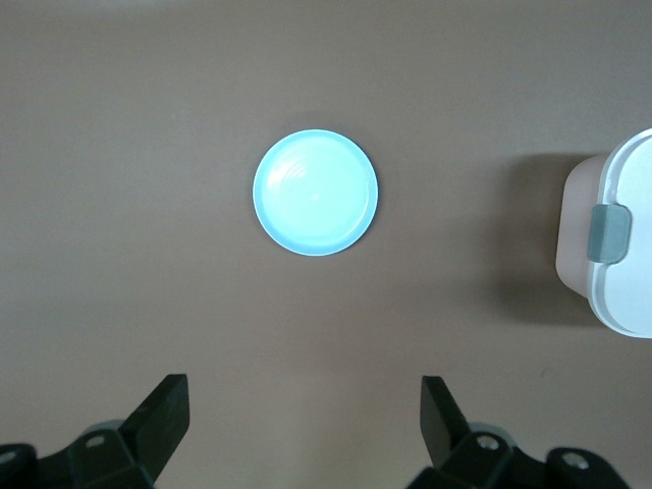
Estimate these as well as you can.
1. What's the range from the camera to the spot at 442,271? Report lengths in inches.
About 23.8 inches.
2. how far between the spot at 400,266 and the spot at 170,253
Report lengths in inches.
About 14.3 inches.
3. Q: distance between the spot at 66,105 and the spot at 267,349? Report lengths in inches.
About 19.5 inches.
